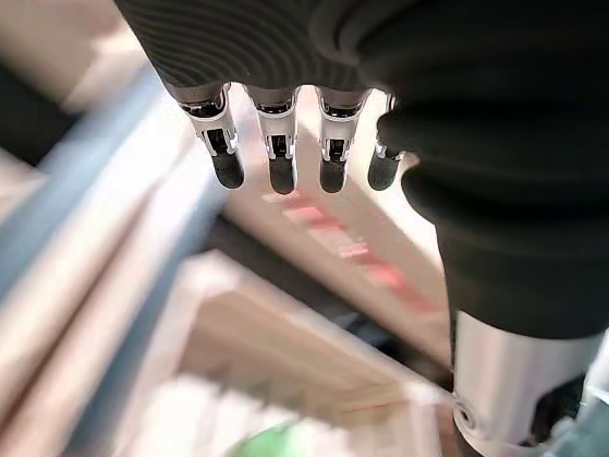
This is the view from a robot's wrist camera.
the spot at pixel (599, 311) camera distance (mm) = 59
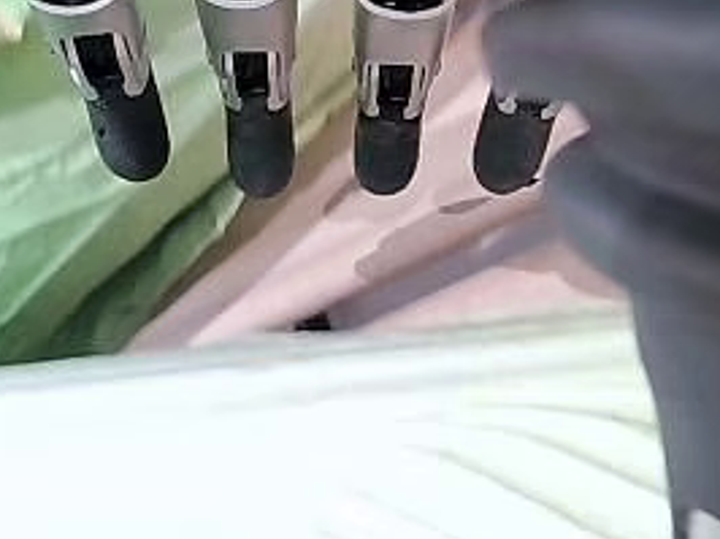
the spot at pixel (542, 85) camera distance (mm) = 67
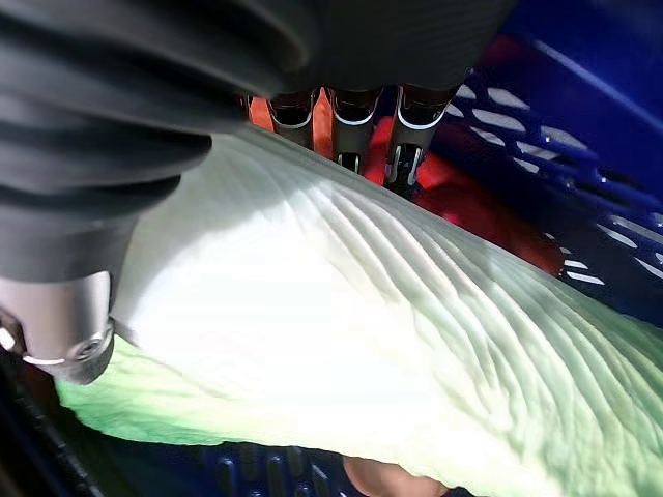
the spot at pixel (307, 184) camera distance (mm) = 110
